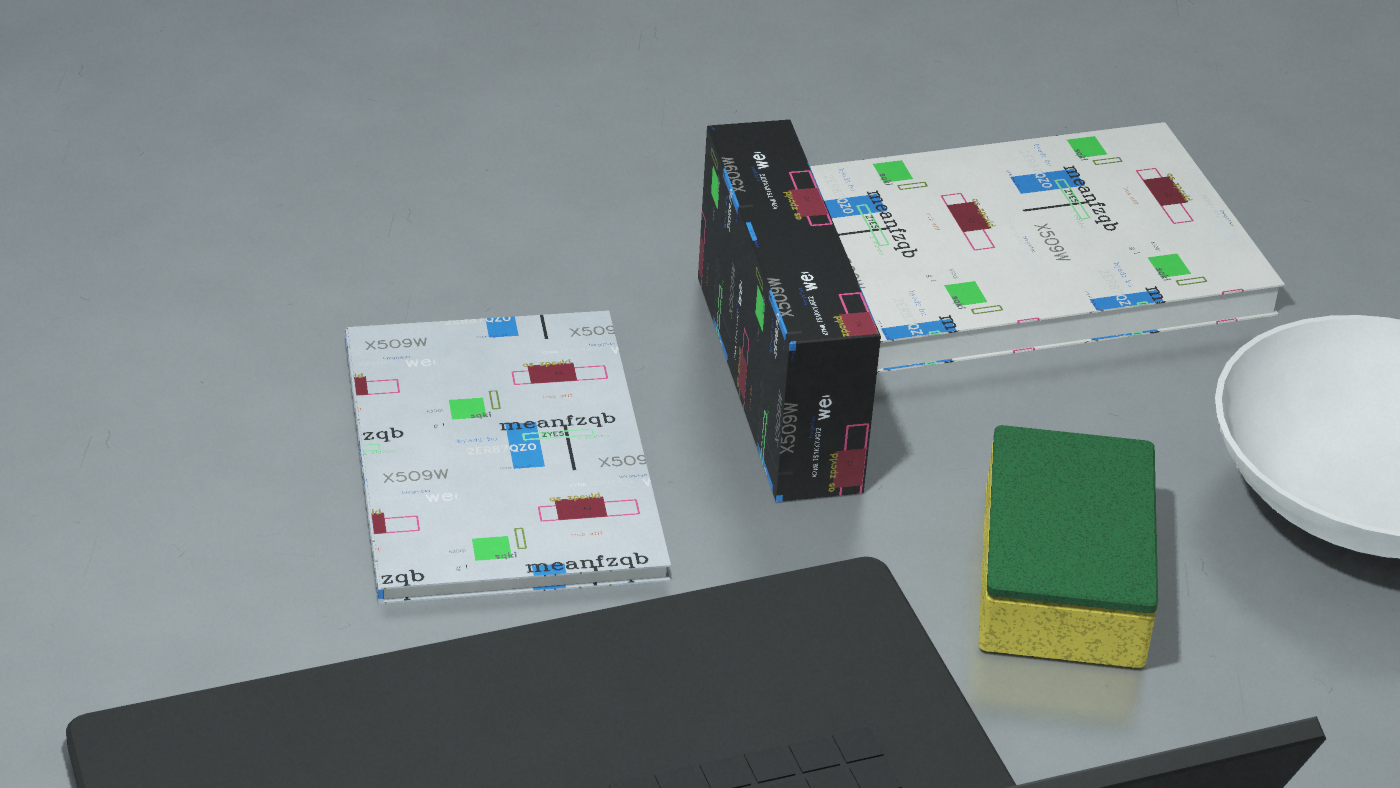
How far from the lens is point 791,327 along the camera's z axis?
1.261 metres

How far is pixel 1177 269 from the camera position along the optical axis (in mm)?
1433

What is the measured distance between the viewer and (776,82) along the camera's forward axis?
1585mm

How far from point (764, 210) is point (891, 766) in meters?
0.288

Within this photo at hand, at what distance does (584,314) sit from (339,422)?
0.135 metres

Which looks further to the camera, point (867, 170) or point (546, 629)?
point (867, 170)

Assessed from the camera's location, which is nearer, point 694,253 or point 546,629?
point 546,629

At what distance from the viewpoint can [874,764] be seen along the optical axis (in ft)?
3.827

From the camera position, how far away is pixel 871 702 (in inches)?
47.07

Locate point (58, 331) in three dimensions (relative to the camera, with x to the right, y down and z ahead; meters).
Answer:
(-0.304, -0.030, 1.381)

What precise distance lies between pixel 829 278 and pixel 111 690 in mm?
358

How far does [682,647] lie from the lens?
1.215m

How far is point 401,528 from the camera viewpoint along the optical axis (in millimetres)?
1269

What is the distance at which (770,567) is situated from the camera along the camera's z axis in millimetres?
1275

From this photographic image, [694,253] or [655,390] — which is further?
[694,253]

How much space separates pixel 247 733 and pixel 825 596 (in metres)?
0.253

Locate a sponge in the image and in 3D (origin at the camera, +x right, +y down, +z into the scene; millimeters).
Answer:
(1069, 547), at (157, 65, 1237)

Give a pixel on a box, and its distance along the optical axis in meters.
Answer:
(787, 311), 1.270 meters

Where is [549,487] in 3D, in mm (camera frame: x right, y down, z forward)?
(-67, 42, 1296)
